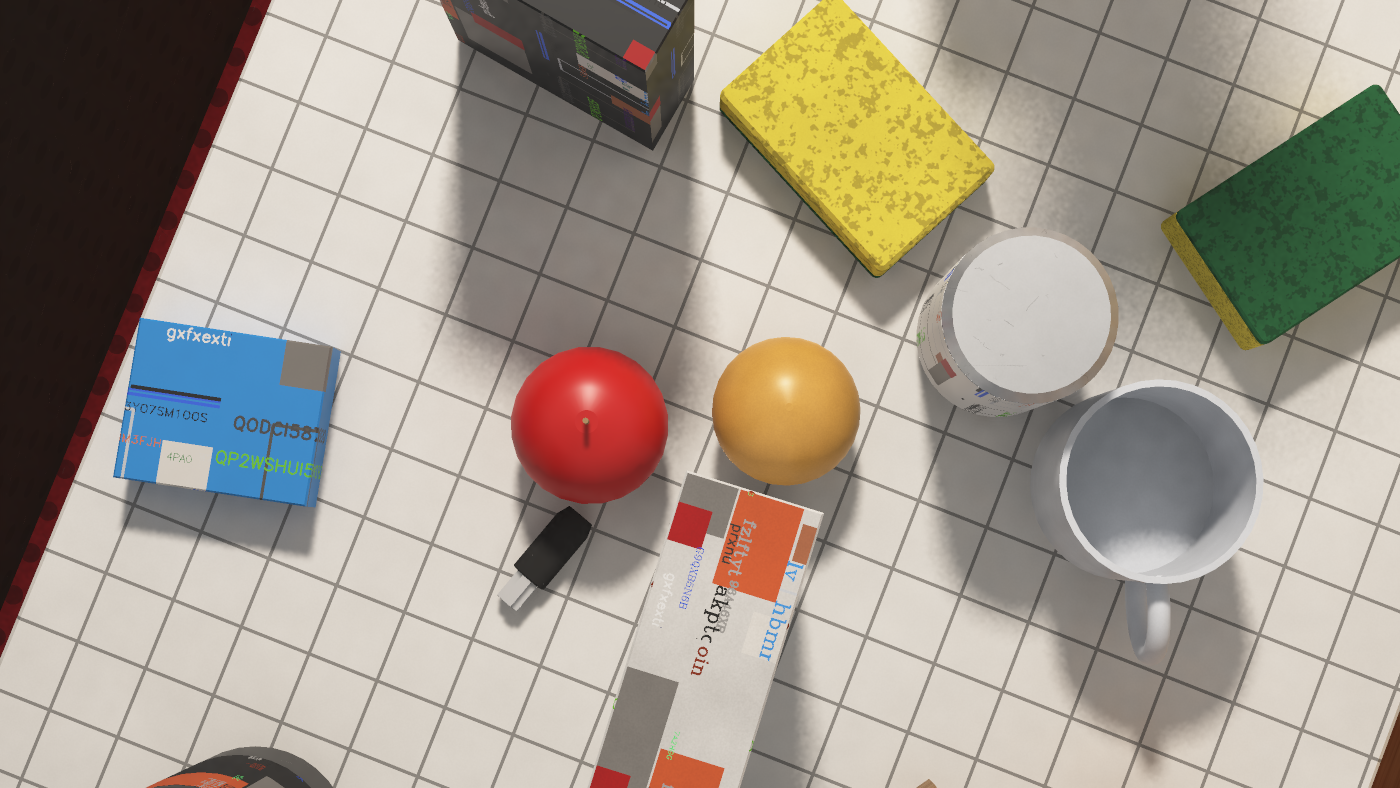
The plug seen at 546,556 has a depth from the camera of 0.998 meters.
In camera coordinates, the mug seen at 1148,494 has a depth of 1.010 meters.
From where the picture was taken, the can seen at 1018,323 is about 0.908 meters away.
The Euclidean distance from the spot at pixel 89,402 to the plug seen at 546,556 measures 0.930 meters.
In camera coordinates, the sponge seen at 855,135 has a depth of 0.993 meters.
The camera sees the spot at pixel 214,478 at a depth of 0.985 meters.
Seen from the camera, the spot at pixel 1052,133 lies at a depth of 1.025 meters.
